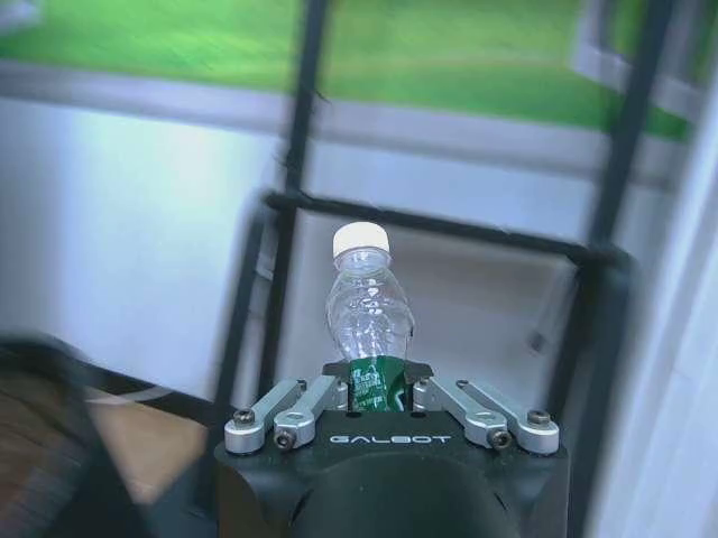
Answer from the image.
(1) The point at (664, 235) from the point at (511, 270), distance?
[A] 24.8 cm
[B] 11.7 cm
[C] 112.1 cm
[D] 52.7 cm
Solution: A
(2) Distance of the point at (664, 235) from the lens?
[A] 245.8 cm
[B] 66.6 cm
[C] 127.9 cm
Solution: B
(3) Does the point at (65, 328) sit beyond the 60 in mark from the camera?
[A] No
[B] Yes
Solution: A
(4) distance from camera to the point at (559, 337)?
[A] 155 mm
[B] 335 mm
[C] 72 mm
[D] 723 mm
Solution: D
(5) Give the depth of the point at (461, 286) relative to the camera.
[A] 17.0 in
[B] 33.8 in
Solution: B
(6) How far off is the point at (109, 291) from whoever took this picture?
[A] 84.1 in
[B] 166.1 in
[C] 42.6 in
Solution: C
